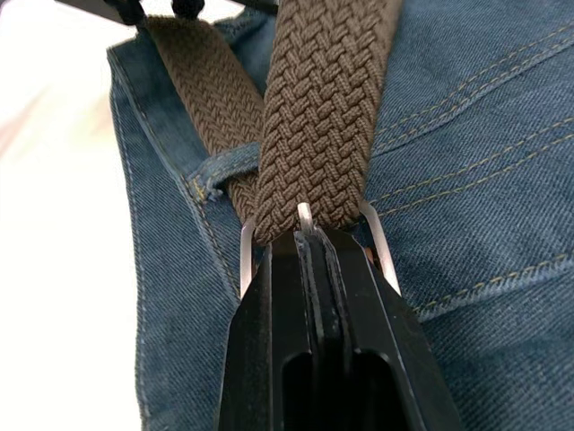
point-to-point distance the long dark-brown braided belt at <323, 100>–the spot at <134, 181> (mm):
116
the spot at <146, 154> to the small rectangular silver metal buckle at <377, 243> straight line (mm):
134
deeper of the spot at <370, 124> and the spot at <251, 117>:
spot at <251, 117>
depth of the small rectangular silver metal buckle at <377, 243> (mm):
91
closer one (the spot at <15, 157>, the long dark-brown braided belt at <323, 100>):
long dark-brown braided belt at <323, 100>
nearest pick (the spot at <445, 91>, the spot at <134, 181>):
spot at <445, 91>
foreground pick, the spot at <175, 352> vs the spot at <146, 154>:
spot at <175, 352>
